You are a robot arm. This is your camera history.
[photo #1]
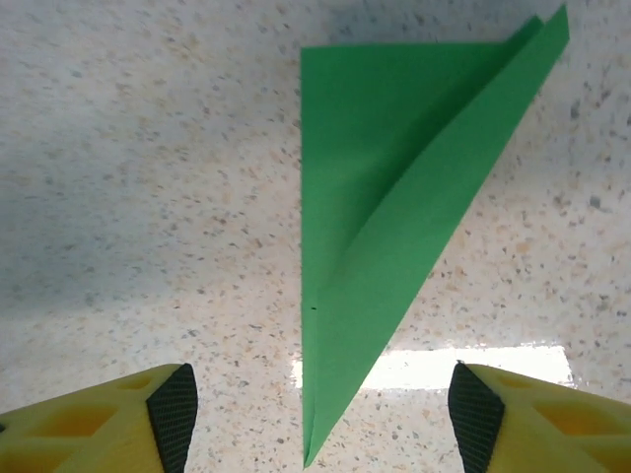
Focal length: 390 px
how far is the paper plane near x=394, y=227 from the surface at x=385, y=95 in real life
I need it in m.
0.050 metres
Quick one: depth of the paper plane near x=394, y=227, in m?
0.154 metres
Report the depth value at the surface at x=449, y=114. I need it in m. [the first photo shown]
0.138 metres
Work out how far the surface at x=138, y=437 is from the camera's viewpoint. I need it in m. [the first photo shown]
0.067 metres
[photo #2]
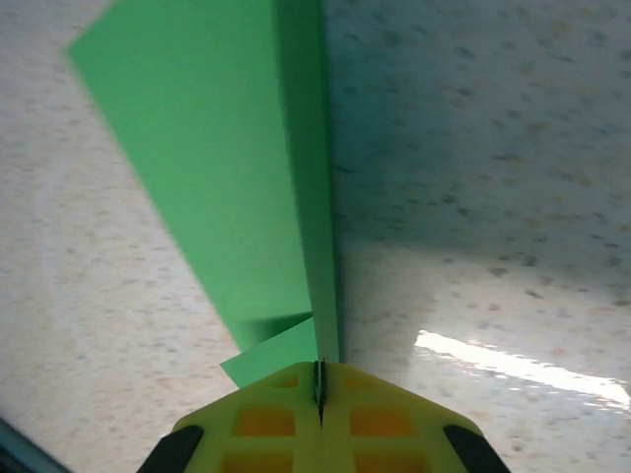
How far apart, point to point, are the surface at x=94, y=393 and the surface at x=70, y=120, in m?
0.180 metres
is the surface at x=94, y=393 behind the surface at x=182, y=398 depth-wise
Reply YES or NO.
YES
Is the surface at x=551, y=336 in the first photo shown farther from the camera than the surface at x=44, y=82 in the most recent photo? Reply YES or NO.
NO
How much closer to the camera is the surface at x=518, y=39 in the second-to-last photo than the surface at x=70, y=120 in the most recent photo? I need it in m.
0.083 metres
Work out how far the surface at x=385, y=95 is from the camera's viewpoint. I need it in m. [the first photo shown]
0.144 metres
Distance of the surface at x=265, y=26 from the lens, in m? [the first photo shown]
0.154 metres
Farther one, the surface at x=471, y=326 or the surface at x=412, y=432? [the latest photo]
The surface at x=471, y=326
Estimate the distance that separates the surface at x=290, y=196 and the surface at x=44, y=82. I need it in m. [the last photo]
0.174 metres
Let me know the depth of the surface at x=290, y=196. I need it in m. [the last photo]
0.142 metres
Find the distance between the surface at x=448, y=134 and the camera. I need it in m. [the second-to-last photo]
0.139 metres
